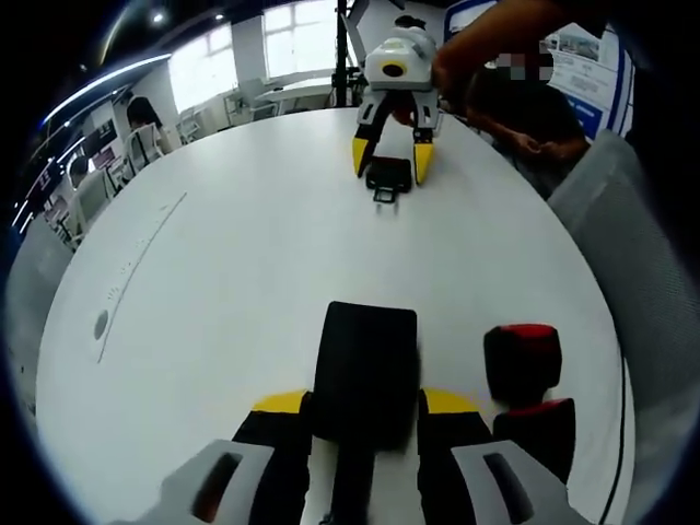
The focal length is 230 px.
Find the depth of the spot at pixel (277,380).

Roughly 12.7cm from the viewpoint.

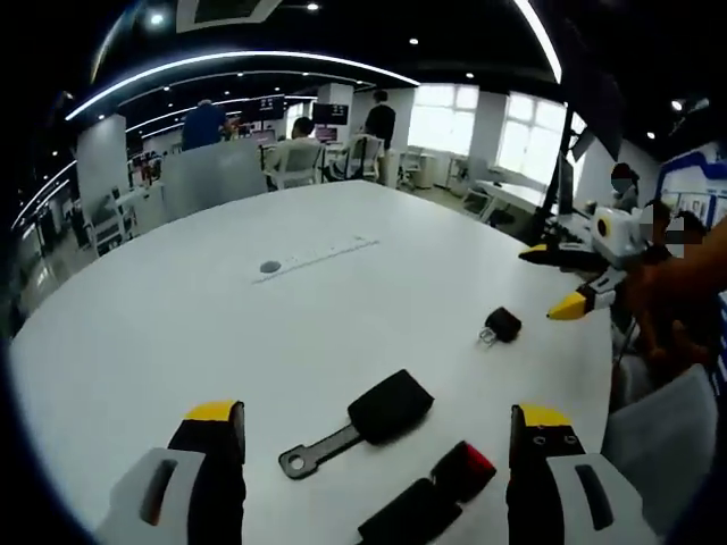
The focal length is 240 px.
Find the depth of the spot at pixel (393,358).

Roughly 28.6cm from the viewpoint.

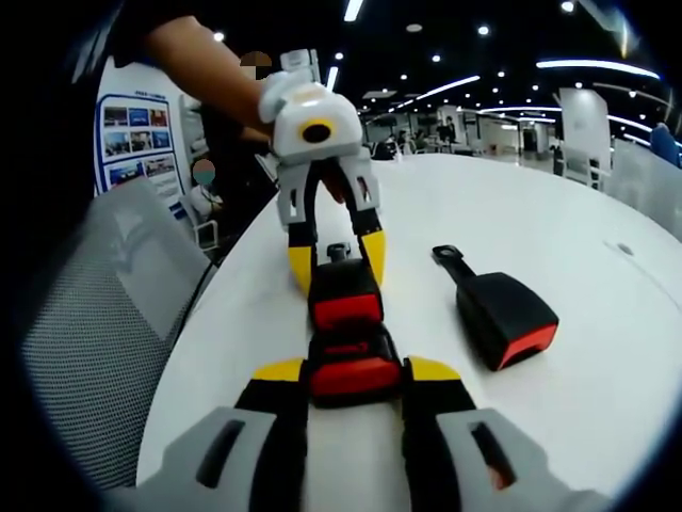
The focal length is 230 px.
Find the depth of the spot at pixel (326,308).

Roughly 14.2cm from the viewpoint.

